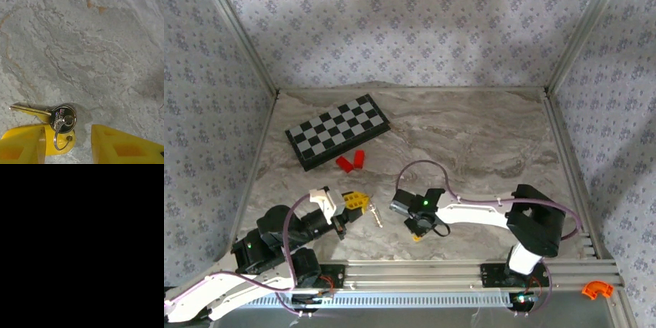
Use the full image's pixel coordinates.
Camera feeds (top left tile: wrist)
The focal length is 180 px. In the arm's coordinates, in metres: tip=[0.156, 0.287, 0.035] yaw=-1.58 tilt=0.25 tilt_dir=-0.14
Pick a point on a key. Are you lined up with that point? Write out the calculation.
Key: at (63, 118)
Going straight down, the gripper lands at: (67, 118)
Error right in the picture: about -0.003 m
Error up in the picture: about 0.001 m
Picture right, in the arm's axes = (cos(yaw), sin(yaw)) = (cos(-1.58), sin(-1.58)) = (-0.009, -1.000)
Picture up, in the arm's axes = (-sin(yaw), cos(yaw)) = (1.000, -0.009)
Move = error right * picture right + error up * picture up = -0.003 * (-0.009, -1.000) + 0.001 * (1.000, -0.009) = (0.001, 0.003) m
Goal = tip + move = (0.156, 0.287) + (0.001, 0.003) = (0.157, 0.290) m
Length of the move = sqrt(0.001^2 + 0.003^2) = 0.003 m
Lined up (within 0.02 m)? 0.003 < 0.02, so yes
